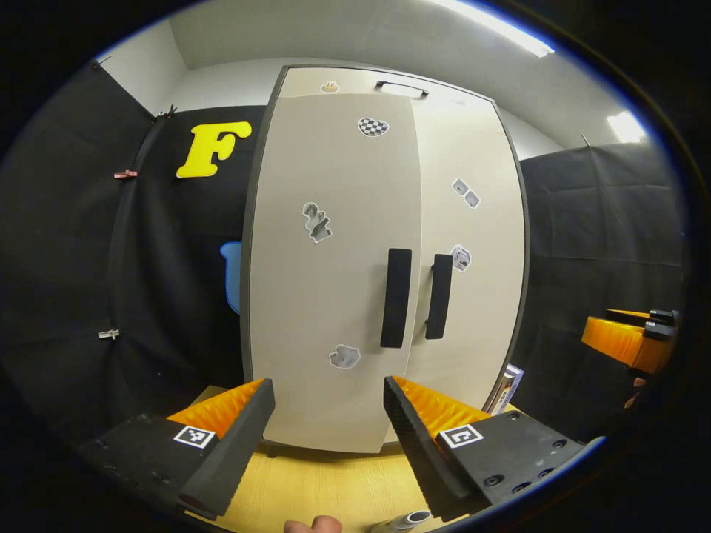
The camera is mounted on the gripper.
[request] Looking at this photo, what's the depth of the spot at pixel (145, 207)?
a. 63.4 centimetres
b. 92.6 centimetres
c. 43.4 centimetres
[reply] a. 63.4 centimetres
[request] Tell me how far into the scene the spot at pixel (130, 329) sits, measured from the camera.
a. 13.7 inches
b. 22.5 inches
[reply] b. 22.5 inches
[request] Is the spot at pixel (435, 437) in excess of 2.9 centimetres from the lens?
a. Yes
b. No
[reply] a. Yes
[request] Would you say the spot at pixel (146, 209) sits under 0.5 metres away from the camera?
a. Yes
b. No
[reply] b. No
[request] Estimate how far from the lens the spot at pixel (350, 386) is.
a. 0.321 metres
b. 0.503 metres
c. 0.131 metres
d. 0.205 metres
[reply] a. 0.321 metres
